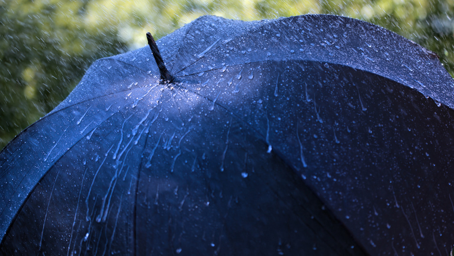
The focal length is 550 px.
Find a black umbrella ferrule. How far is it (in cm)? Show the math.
Pixel: (159, 60)
Edge pixels: (147, 33), (169, 82)
Span in the image = √((169 − 147)² + (82 − 33)²) = 54 px
Actual span ≈ 7.5 cm
Distance = focal length × actual span / span in the image = 550 × 7.5 / 54 = 76.4 cm
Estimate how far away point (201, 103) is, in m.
0.738
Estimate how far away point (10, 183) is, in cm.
85.7
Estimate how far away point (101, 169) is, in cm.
75.5
